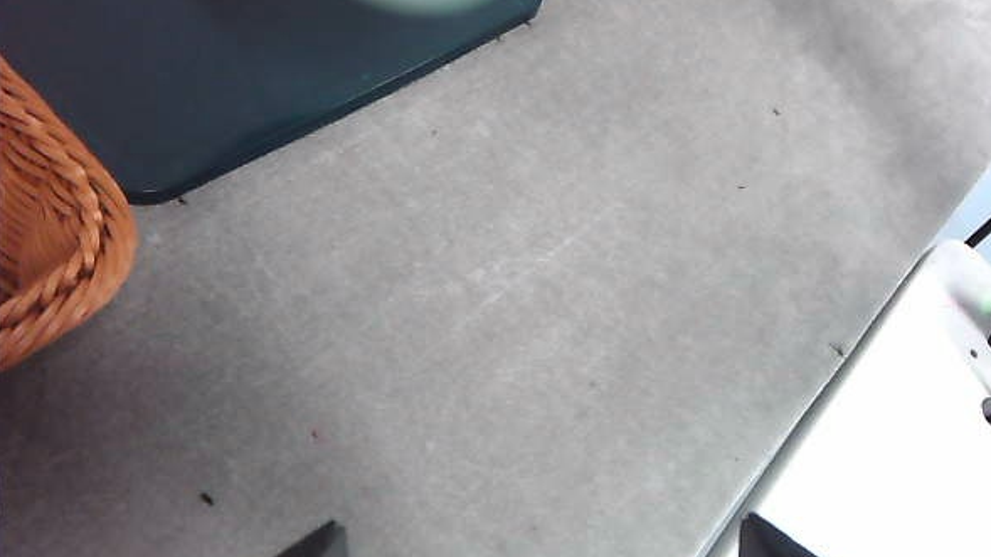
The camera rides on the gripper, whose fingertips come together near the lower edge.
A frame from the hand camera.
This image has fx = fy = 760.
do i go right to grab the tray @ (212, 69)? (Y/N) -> N
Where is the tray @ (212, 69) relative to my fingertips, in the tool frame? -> 14.5 cm left, 7.1 cm up, 24.8 cm forward
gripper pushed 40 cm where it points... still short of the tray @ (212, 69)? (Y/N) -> N
